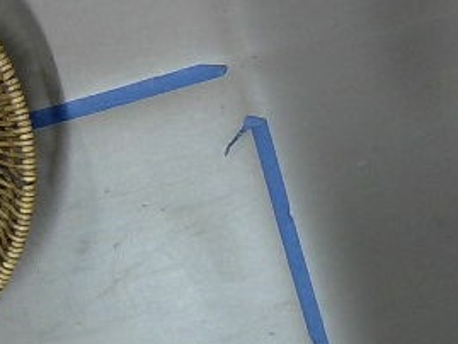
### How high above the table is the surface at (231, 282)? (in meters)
0.000

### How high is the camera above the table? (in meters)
0.438

